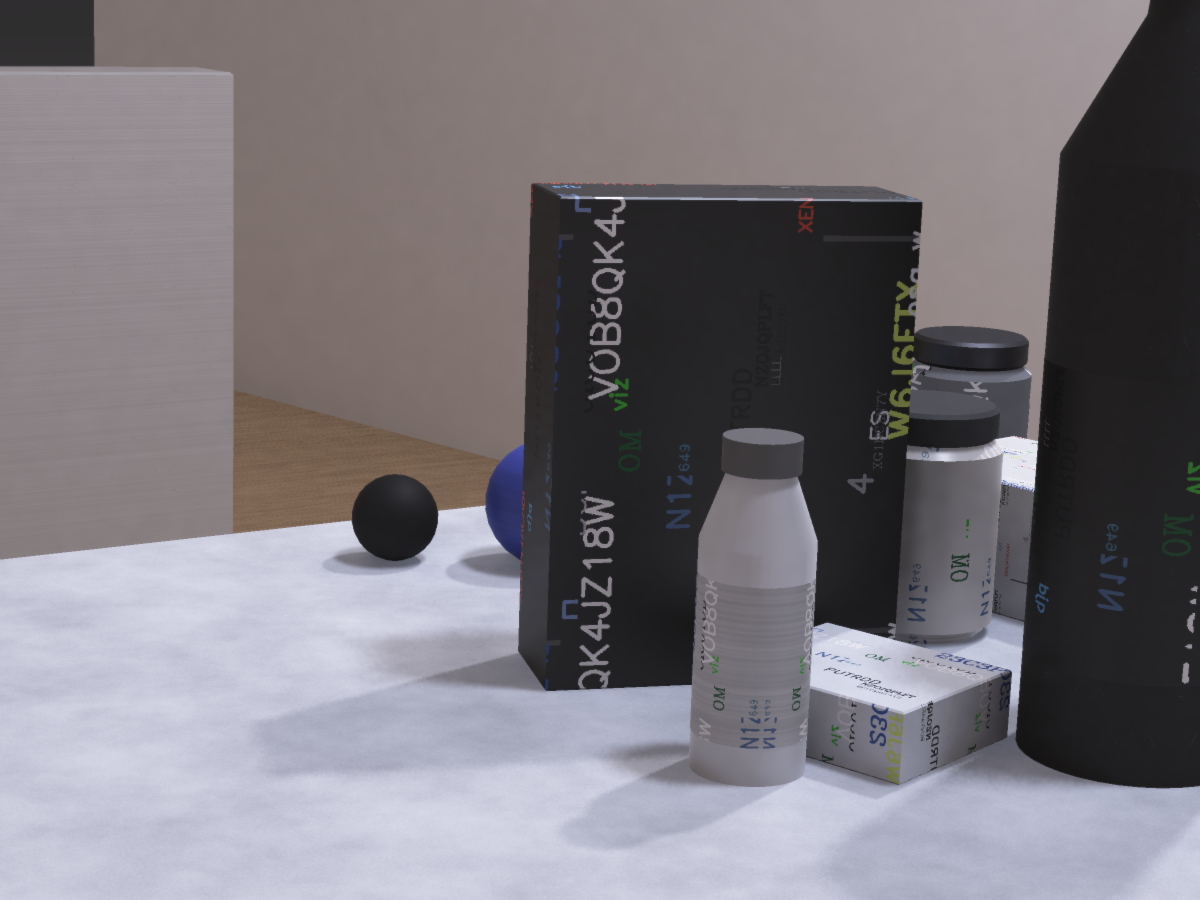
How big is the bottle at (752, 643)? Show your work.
Real size ≈ 13.3 cm
Edge pixels: (746, 786), (763, 428)
Apparent size = √((763 - 746)² + (786 - 428)²) = 358 px
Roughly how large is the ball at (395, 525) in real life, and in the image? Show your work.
Real size ≈ 4.2 cm
Edge pixels: (395, 474), (395, 560)
Apparent size = 560 - 474 = 86 px
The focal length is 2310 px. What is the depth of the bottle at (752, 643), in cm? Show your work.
Depth = focal length × real size / apparent size = 2310 × 13.3 / 358 = 85.8 cm
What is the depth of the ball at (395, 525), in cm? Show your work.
Depth = focal length × real size / apparent size = 2310 × 4.2 / 86 = 112.8 cm
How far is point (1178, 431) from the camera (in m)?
0.841
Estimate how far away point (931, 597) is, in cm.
103.4
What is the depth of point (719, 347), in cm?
94.4
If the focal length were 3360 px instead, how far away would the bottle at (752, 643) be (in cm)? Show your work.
Depth = focal length × real size / apparent size = 3360 × 13.3 / 358 = 124.8 cm
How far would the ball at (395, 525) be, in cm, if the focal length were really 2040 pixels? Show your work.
Depth = focal length × real size / apparent size = 2040 × 4.2 / 86 = 99.6 cm
